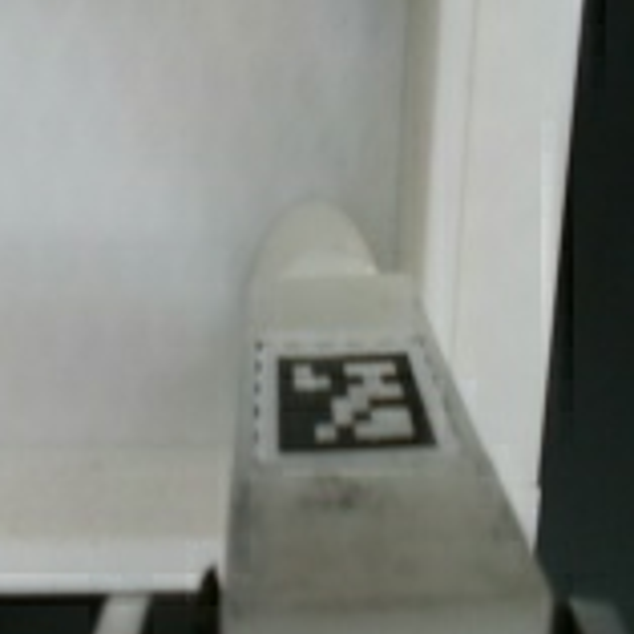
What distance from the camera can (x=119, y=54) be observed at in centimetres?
14.2

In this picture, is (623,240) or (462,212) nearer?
(462,212)

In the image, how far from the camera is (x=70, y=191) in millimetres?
146

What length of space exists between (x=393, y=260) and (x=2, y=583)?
95 millimetres

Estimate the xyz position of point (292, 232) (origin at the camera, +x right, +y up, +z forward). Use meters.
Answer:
(-0.006, 0.011, 0.146)

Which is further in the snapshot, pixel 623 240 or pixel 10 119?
pixel 623 240

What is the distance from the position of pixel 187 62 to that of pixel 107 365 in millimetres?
45

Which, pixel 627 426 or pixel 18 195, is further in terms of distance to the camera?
pixel 627 426

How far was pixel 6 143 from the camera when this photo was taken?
0.143m

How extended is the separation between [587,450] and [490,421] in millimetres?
51

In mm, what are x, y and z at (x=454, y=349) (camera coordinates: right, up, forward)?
(29, -4, 133)

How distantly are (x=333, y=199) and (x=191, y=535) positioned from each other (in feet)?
0.179

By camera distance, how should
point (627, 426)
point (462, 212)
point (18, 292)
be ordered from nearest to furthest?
point (462, 212) → point (18, 292) → point (627, 426)

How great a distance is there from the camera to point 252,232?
5.99 inches

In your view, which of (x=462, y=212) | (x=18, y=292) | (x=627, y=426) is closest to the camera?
(x=462, y=212)

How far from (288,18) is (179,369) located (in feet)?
0.178

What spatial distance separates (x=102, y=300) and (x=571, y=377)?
0.391 feet

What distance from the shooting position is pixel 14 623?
164mm

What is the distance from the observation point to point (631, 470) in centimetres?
17.4

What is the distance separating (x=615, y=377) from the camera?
169mm

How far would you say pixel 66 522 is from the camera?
13.6 centimetres

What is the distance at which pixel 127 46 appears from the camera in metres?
0.142

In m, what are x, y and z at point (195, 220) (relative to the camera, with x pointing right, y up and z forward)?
(-0.029, 0.013, 0.150)
